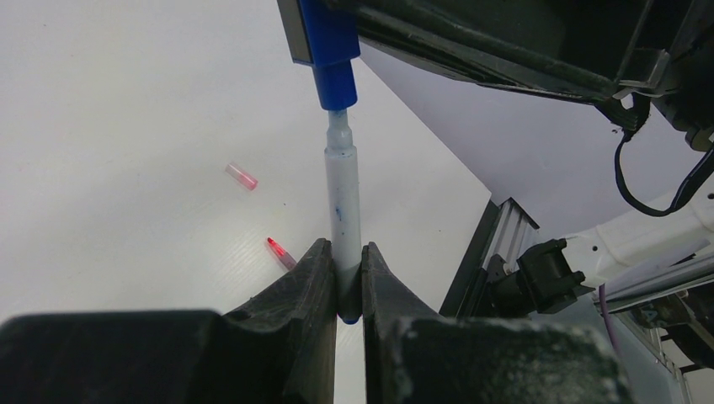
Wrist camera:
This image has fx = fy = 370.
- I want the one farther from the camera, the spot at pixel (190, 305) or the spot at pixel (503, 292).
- The spot at pixel (503, 292).
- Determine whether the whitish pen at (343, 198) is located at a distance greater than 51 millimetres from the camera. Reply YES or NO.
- YES.
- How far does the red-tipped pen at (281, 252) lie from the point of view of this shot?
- 401 millimetres.
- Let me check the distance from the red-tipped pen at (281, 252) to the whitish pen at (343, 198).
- 312 millimetres.
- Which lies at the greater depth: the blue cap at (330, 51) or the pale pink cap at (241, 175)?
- The pale pink cap.
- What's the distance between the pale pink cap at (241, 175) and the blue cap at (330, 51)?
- 371 millimetres.
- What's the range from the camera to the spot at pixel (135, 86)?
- 417 millimetres.
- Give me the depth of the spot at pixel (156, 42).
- 472 millimetres.
